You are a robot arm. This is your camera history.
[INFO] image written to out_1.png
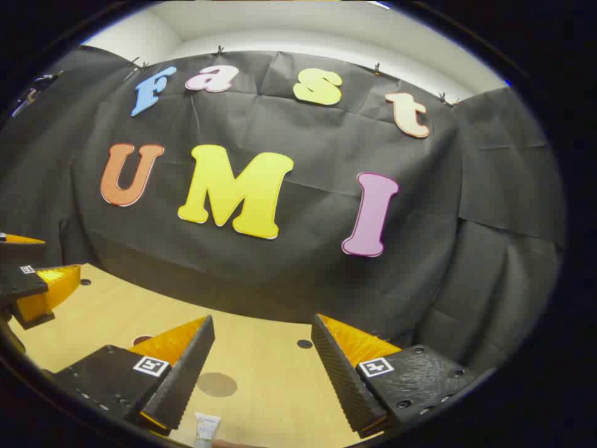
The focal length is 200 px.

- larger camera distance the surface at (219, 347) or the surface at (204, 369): the surface at (219, 347)
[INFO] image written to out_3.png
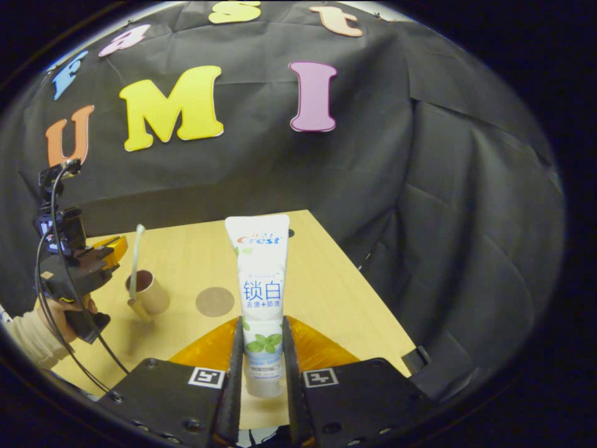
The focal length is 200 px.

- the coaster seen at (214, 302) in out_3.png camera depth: 38.6 cm
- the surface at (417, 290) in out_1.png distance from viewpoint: 64.0 cm
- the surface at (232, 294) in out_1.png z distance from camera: 62.7 cm
